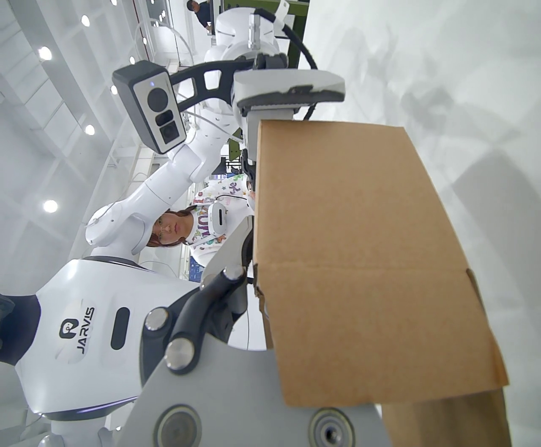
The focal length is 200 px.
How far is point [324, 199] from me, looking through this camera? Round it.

about 8 cm

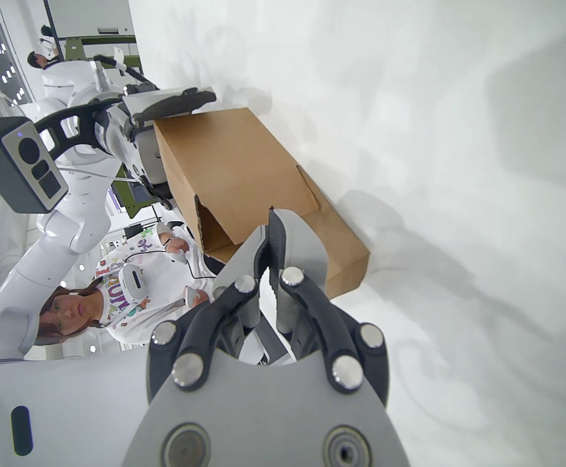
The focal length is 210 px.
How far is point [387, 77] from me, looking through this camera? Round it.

about 9 cm

